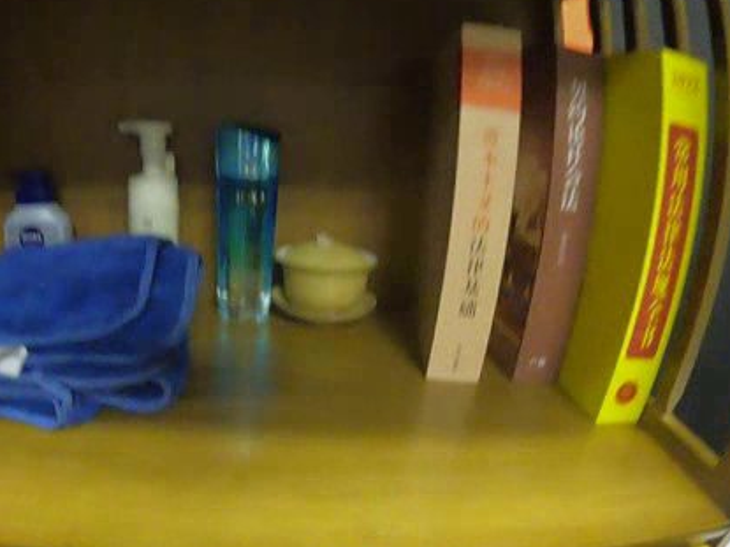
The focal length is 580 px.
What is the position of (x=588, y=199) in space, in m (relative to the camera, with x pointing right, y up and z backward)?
(0.166, 0.065, -0.399)

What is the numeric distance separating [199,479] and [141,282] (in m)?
0.16

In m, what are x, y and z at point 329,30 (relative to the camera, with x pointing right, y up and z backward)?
(-0.019, 0.269, -0.512)

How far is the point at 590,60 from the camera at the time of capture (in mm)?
372

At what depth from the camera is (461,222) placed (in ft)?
1.28

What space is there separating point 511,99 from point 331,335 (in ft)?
0.87

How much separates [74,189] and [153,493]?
15.31 inches

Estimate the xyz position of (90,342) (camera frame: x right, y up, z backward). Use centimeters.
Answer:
(-16.1, -4.5, -31.0)

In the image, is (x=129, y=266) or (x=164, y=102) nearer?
(x=129, y=266)

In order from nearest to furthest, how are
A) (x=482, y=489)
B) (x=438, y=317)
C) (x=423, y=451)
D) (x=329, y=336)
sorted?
(x=482, y=489)
(x=423, y=451)
(x=438, y=317)
(x=329, y=336)

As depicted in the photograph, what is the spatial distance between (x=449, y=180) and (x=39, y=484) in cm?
34.4

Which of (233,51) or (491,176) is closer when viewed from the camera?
(491,176)

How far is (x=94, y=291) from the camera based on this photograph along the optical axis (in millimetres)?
337

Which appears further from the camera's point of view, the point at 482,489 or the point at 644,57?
the point at 644,57

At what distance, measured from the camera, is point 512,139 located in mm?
374

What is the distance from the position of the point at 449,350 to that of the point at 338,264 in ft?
0.43

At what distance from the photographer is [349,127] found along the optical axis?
54.3 centimetres

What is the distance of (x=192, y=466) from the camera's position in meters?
0.28

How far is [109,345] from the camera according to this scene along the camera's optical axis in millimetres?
313

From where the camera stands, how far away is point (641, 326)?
1.177 feet

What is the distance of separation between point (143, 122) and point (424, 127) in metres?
0.27

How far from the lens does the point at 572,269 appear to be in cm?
41.4

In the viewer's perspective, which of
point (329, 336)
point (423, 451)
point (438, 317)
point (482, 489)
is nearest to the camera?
point (482, 489)
